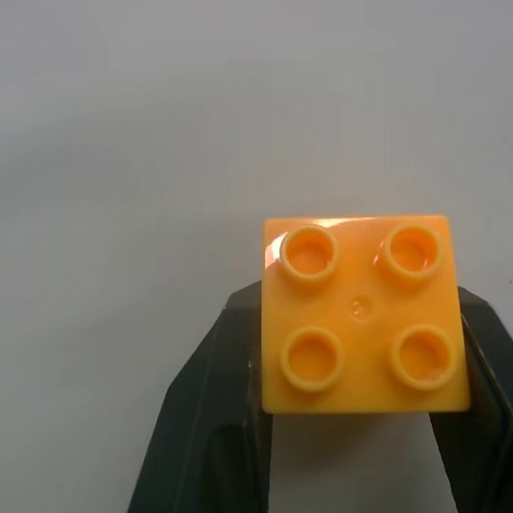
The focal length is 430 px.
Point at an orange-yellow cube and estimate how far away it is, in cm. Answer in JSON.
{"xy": [364, 338], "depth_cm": 7.3}
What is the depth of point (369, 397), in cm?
7.0
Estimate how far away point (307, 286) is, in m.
0.07
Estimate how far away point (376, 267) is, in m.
0.08
